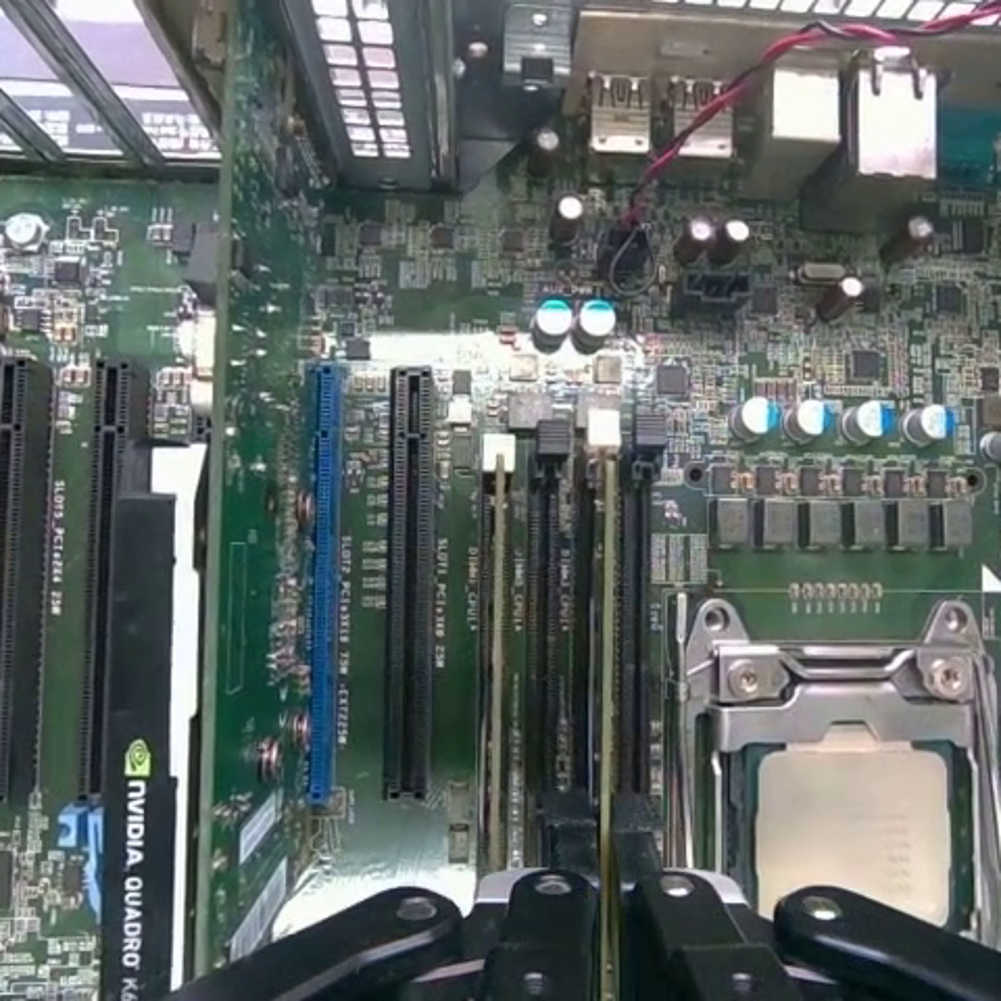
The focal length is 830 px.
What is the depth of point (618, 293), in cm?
18.7
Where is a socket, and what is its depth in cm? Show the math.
Position in the image: (849, 801)
Edge pixels: (685, 773), (993, 773)
Size in pixels = 993 - 685 = 308 px
Actual size ≈ 7.1 cm
Distance = focal length * actual size / size in pixels = 830 * 7.1 / 308 = 19.1 cm
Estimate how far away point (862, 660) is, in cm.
18.2
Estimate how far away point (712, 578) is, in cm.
18.5
